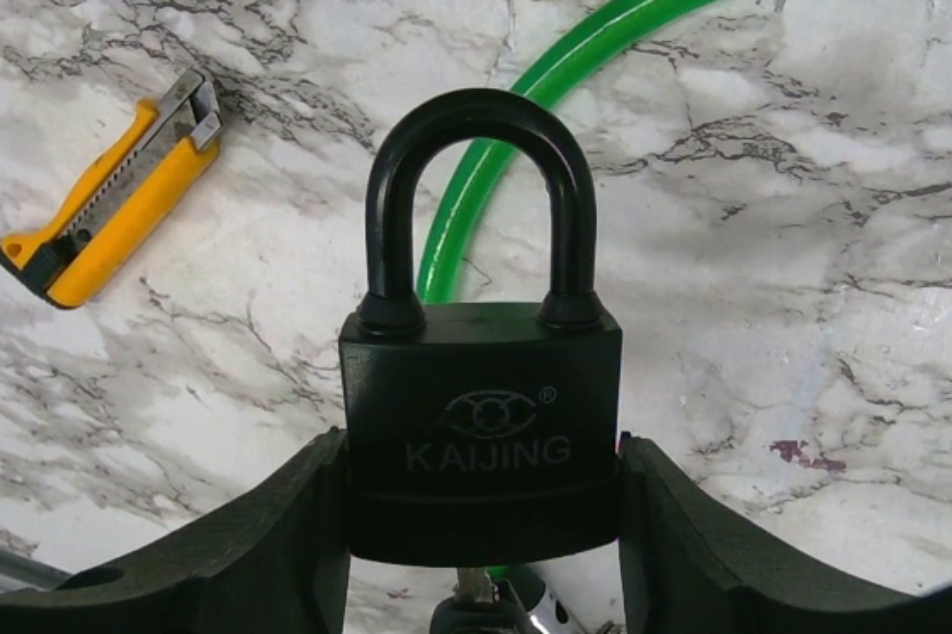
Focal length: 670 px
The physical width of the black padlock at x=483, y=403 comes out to 5 cm.
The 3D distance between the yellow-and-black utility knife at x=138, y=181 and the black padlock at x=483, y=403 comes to 20 cm.
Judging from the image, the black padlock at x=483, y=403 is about 9 cm long.
